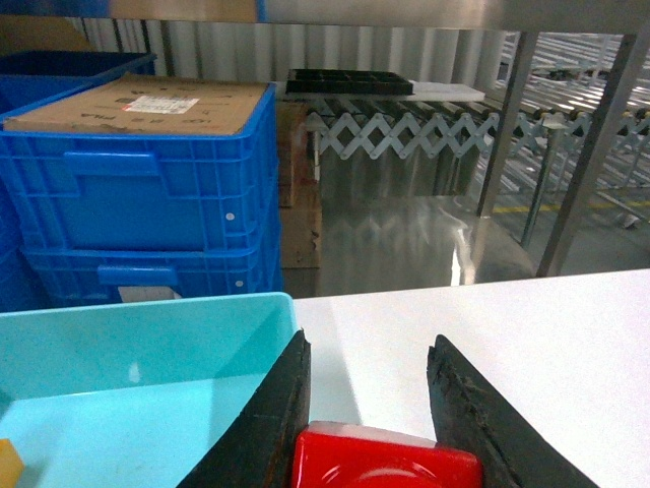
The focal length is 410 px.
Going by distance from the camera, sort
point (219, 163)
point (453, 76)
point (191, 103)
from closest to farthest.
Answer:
point (219, 163) → point (191, 103) → point (453, 76)

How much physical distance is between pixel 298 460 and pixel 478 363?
441 millimetres

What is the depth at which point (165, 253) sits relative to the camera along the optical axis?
0.554m

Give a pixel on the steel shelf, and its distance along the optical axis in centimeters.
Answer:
(606,131), 90.2 centimeters

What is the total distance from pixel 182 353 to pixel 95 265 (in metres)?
0.248

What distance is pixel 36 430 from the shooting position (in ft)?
1.231

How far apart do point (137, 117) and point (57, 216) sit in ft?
0.590

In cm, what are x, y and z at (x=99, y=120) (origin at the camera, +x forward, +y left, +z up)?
(56.6, 32.3, 18.6)

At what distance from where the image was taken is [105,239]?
546mm

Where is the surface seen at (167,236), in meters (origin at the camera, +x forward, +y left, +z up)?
(0.549, 0.221, 0.023)

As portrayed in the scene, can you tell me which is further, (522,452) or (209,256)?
(209,256)

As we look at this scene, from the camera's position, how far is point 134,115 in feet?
1.972

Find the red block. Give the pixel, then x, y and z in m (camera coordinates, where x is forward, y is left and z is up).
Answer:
[387,463], at (0.070, -0.010, -0.036)

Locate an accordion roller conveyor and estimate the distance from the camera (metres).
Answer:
(426, 131), 1.489 metres

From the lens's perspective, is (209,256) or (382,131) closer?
(209,256)

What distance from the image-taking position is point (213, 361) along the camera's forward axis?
0.416 m

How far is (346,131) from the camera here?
1.472 metres

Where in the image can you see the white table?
(528, 337)

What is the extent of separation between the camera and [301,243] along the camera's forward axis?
3.472 feet

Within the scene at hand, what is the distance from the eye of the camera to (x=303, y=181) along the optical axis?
1.135 metres

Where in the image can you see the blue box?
(132, 325)
